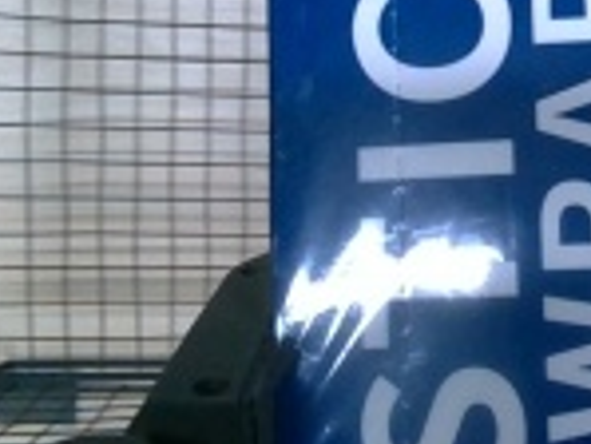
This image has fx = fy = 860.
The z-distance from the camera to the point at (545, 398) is 3.0 inches.
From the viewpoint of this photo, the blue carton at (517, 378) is 3.0 inches away.
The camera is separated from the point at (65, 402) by 13.9 inches.
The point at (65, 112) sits 14.5 inches from the camera.
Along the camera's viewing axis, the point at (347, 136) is 3.2 inches out.
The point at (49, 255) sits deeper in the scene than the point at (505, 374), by 11.6 inches.
